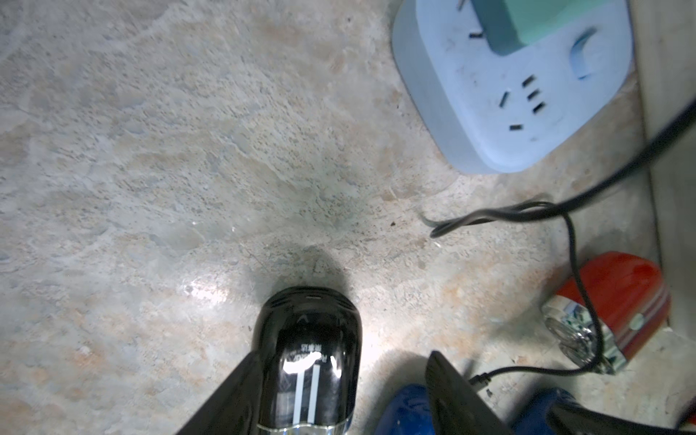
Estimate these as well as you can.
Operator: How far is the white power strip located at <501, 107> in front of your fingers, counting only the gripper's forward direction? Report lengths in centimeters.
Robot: 5.6 cm
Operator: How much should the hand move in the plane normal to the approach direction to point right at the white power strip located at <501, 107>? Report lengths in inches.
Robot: right by 2.8 in and up by 3.2 in
